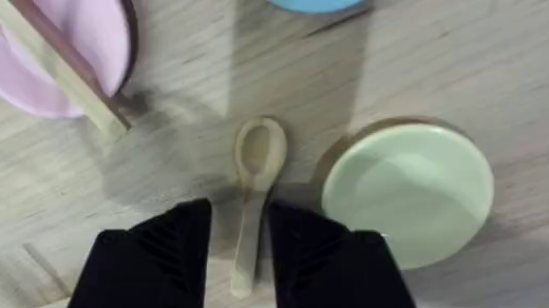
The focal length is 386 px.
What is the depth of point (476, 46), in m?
0.166
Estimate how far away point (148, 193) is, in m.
0.213
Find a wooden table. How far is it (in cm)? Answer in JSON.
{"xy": [486, 63], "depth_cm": 16.9}
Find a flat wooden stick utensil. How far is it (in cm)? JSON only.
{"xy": [65, 65], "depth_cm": 17.2}
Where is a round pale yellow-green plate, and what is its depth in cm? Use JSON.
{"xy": [408, 190], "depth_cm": 19.4}
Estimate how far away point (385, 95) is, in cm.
17.9
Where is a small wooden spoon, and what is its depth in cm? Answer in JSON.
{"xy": [253, 200], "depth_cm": 20.7}
